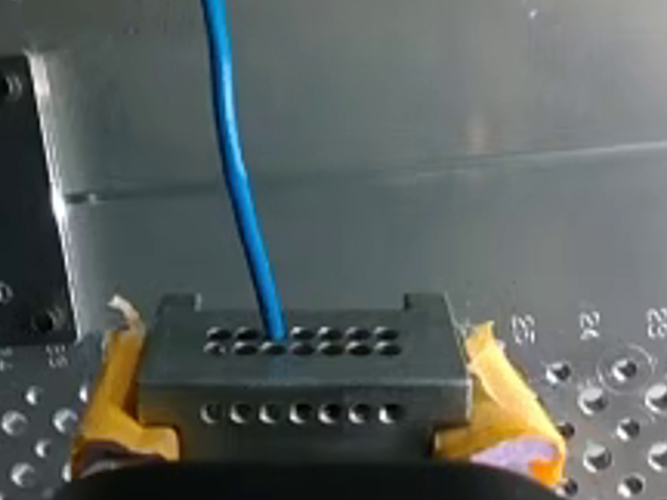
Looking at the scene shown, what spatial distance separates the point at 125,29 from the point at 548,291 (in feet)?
0.52

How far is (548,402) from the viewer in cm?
30.5

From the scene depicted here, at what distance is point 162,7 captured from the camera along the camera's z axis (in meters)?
0.29

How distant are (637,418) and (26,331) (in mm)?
204

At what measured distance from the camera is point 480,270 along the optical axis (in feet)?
0.97

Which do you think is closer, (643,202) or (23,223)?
(643,202)

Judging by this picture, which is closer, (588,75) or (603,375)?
(588,75)

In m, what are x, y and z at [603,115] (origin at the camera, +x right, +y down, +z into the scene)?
(0.080, -0.040, 0.281)

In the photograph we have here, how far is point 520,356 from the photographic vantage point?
0.992 feet

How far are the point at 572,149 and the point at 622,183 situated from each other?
0.059 ft

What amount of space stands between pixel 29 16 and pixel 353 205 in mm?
121

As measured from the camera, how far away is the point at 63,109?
30.1 centimetres

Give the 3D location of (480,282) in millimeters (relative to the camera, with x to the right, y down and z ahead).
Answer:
(46, 10, 298)

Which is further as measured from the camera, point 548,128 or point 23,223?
point 23,223

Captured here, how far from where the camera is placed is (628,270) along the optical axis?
29.1cm

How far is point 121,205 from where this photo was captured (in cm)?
30.7

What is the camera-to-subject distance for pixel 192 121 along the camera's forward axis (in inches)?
11.70

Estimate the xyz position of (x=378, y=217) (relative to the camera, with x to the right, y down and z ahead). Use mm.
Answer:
(14, -10, 297)

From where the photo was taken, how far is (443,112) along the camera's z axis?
0.29 metres

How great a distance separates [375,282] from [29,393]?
13.2 centimetres
